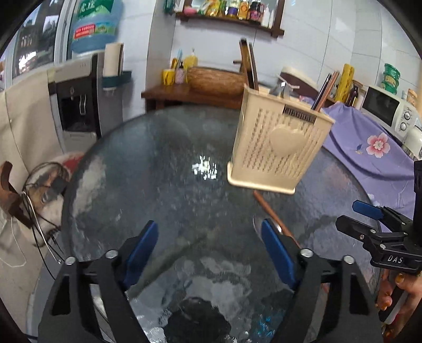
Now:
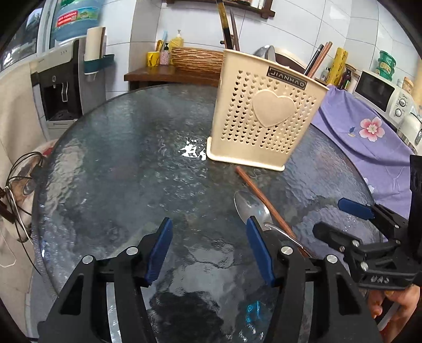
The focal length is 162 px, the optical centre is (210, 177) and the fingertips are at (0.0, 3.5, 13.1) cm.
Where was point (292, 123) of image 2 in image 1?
[302, 153]
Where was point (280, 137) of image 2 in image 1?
[291, 164]
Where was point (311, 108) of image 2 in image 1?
[319, 139]
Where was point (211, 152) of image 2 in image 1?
[231, 178]
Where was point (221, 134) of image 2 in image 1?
[242, 163]
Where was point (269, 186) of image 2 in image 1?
[281, 208]
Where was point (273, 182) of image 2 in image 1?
[284, 204]
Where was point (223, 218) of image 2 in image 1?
[240, 236]
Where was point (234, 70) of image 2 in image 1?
[256, 109]
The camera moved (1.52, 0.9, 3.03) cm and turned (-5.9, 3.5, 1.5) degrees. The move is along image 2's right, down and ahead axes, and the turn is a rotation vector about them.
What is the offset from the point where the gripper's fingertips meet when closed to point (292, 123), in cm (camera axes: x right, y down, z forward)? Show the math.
In image 1: (302, 153)
Lens distortion: too large to triangulate
Depth by eye ~ 19.1 cm
Right of the camera ~ 11.0 cm
Down from the camera ~ -7.2 cm
From the fingertips = (right, down, depth) - fingertips = (11.0, -7.2, 19.1) - (0.0, 3.5, 13.1) = (11.0, -10.7, 6.0) cm
Between the fingers? no
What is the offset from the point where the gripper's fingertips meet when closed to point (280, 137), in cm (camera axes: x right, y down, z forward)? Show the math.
In image 1: (291, 164)
Lens distortion: small
Corrected for the turn = (291, 164) rotated by (5.9, -3.5, -1.5) degrees = (279, 146)
Disparity in y = 146 - 137 = 9 px, too small to triangulate
Depth by eye ~ 21.1 cm
Right of the camera ~ 9.9 cm
Down from the camera ~ -5.7 cm
From the fingertips = (right, down, depth) - fingertips = (9.9, -5.7, 21.1) - (0.0, 3.5, 13.1) = (9.9, -9.2, 8.0) cm
Between the fingers? no
